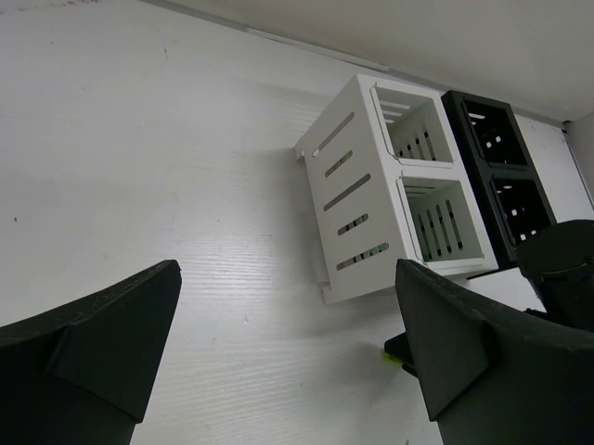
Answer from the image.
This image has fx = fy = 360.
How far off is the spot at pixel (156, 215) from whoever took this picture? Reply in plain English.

The depth is 331 mm.

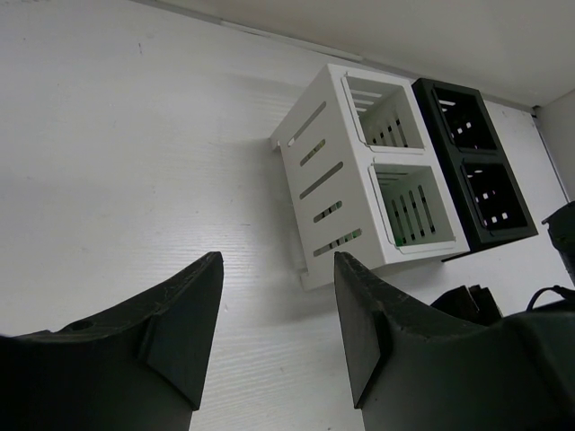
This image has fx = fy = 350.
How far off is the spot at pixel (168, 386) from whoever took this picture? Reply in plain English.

The depth is 86 mm.

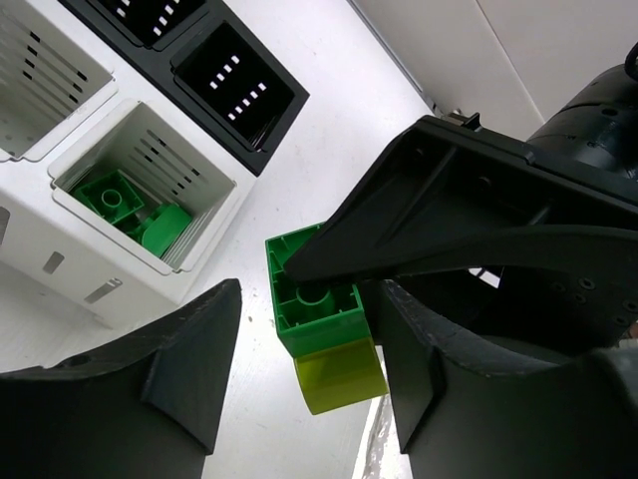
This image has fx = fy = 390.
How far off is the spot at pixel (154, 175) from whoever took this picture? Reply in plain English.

The depth is 285 mm.

